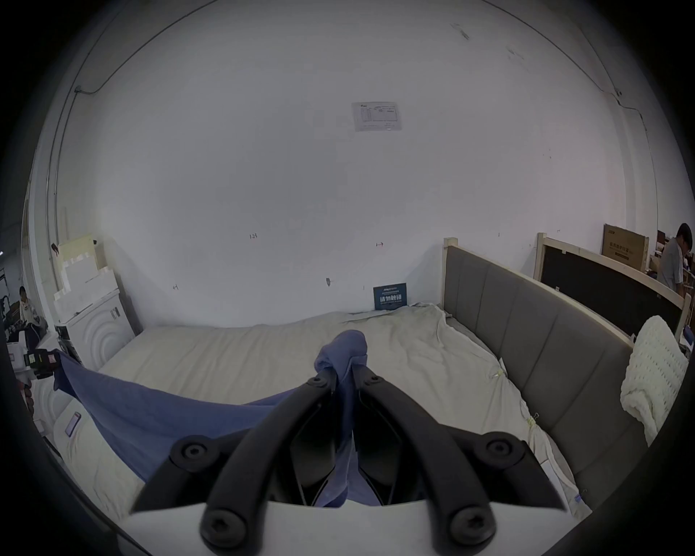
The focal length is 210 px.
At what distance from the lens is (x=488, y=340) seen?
57.1cm

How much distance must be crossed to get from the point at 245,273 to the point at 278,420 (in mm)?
1064

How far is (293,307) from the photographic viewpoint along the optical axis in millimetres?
1059

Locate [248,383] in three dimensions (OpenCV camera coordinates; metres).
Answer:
(-0.352, 0.371, 0.614)

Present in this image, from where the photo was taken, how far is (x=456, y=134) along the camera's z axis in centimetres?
79.5

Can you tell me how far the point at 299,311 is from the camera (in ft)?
3.50

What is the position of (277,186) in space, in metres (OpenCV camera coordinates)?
(-0.331, -0.433, 0.866)

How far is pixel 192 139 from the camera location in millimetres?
731

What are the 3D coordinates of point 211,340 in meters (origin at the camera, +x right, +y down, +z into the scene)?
(-0.718, 0.324, 0.898)

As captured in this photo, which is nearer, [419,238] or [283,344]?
[283,344]

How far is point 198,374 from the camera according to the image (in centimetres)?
63.7

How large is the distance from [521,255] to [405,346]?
1.03 m

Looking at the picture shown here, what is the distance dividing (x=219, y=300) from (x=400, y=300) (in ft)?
3.34

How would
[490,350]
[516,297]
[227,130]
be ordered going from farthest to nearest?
[227,130], [490,350], [516,297]

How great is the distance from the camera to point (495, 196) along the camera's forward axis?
0.90 meters

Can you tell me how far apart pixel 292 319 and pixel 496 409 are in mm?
996

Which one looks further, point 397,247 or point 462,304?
point 397,247

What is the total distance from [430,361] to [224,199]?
114.5 cm

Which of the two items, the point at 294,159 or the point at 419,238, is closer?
the point at 294,159

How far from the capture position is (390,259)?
3.285ft

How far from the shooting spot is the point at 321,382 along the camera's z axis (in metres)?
0.09

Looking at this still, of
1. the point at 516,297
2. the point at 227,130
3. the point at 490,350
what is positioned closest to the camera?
the point at 516,297

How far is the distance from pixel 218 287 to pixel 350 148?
0.99m
